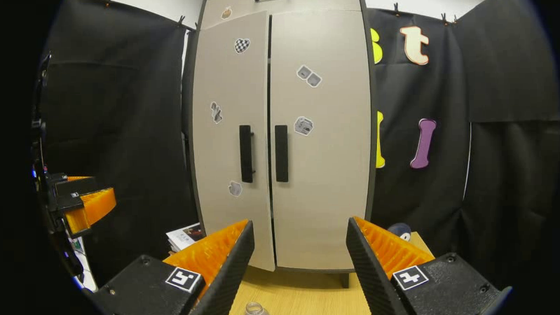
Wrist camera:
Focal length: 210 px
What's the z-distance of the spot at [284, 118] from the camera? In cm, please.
About 45.5 cm
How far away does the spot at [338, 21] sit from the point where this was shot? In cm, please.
About 39.4 cm
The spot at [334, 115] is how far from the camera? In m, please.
About 0.442 m
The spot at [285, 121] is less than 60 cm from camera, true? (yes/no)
Yes
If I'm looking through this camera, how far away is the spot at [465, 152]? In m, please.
About 0.791 m
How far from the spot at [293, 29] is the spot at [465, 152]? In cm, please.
About 109.0 cm
